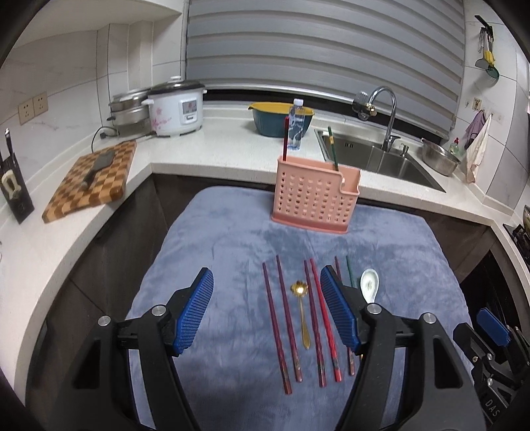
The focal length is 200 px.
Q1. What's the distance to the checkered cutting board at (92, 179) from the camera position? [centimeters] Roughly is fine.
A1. 42 centimeters

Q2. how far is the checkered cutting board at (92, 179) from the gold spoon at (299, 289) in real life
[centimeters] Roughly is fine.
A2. 61 centimeters

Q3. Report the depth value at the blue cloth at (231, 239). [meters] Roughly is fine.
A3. 0.42 meters

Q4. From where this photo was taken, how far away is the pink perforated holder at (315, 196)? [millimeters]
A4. 425 millimeters

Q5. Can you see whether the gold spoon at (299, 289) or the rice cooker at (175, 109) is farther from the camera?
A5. The rice cooker

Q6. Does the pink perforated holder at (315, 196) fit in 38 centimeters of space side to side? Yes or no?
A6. Yes

